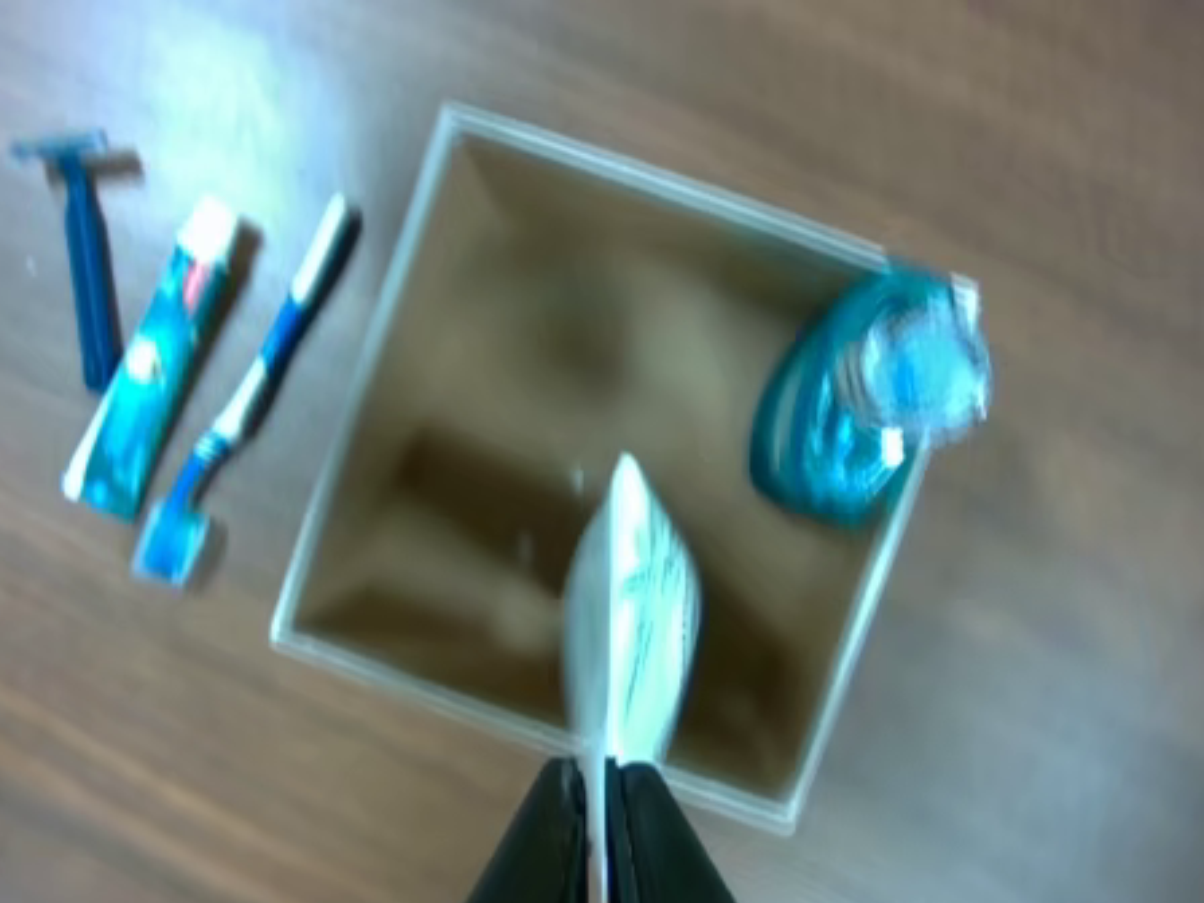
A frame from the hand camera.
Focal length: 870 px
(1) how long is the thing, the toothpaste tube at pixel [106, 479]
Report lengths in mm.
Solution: 147 millimeters.
